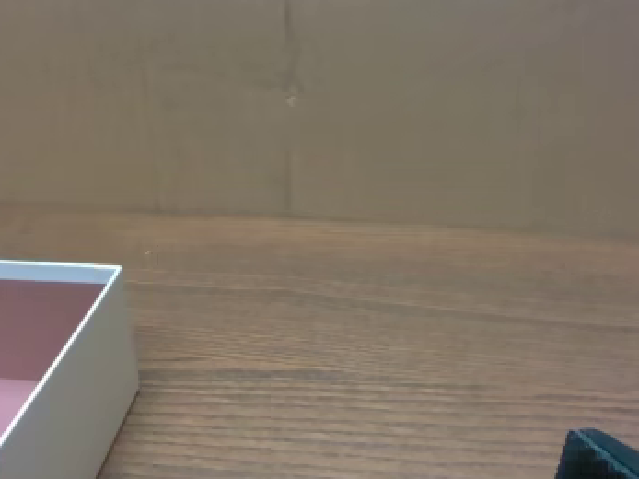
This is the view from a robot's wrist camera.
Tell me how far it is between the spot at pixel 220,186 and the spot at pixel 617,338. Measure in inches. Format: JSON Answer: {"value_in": 15}
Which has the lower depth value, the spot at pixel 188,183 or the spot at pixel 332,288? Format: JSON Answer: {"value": "spot at pixel 332,288"}
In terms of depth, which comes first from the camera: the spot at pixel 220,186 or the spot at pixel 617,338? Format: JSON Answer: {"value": "spot at pixel 617,338"}
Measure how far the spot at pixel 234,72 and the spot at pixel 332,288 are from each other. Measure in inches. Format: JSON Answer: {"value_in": 9}
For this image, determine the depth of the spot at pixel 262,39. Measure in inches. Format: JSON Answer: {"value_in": 22}
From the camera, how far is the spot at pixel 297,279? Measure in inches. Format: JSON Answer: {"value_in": 20}
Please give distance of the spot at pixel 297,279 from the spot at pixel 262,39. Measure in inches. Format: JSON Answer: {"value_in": 9}
